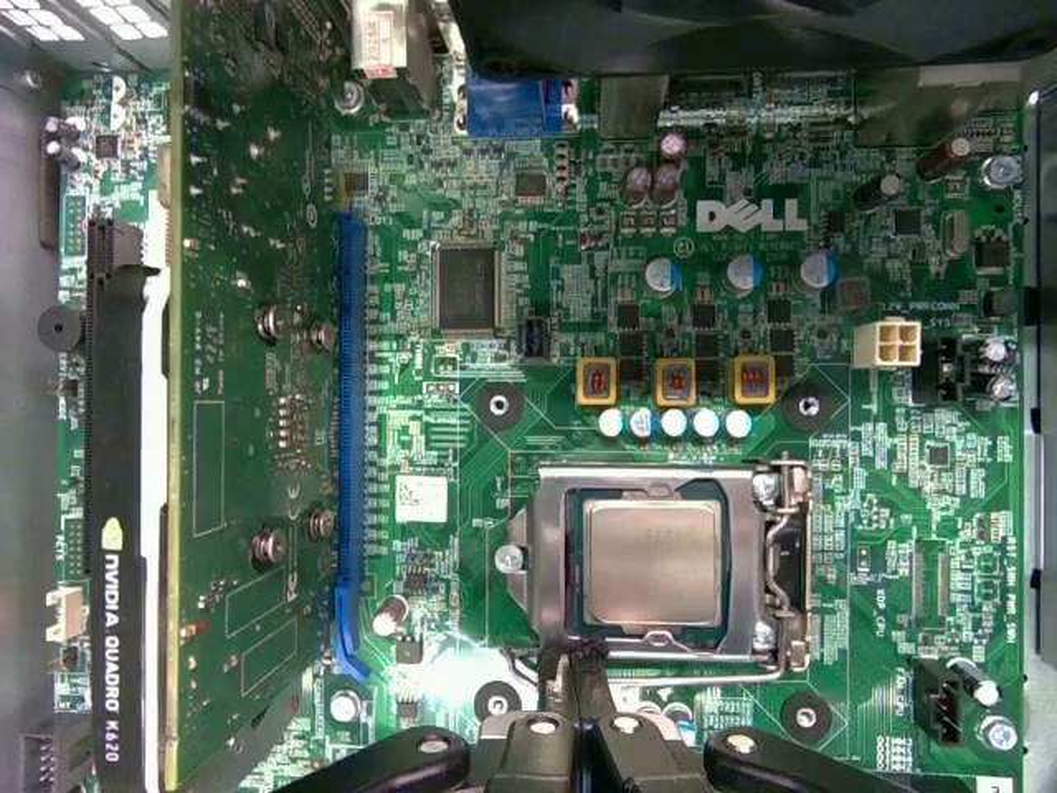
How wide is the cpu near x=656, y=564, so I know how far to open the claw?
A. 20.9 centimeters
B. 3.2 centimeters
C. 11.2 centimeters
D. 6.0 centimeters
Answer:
B. 3.2 centimeters
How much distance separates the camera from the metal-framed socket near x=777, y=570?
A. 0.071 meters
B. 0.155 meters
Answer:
B. 0.155 meters
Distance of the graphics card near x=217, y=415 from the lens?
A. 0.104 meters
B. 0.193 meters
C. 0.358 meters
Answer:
A. 0.104 meters
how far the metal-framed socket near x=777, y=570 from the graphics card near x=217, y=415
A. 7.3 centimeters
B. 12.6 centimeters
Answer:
B. 12.6 centimeters
